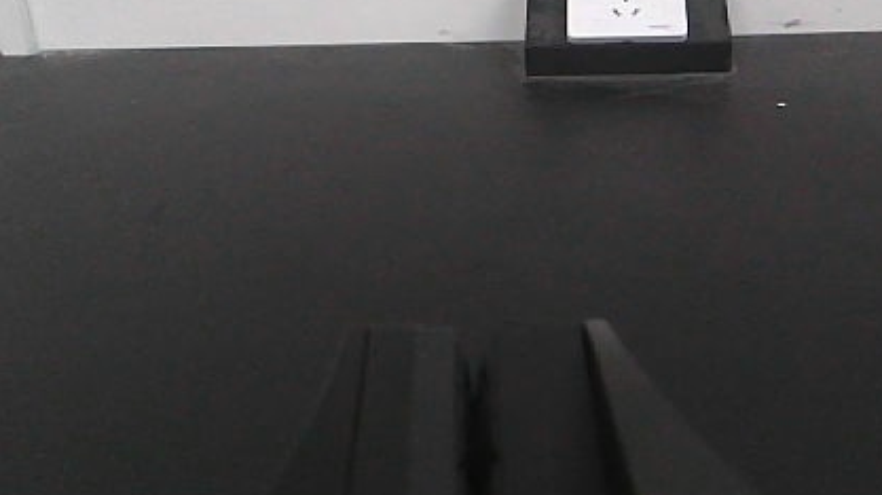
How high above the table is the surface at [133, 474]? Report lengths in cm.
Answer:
about 0.0 cm
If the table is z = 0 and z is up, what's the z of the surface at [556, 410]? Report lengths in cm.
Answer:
about 19.2 cm
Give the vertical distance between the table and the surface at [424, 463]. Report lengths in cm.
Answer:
about 19.5 cm
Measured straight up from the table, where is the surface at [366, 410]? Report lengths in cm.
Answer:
about 19.4 cm
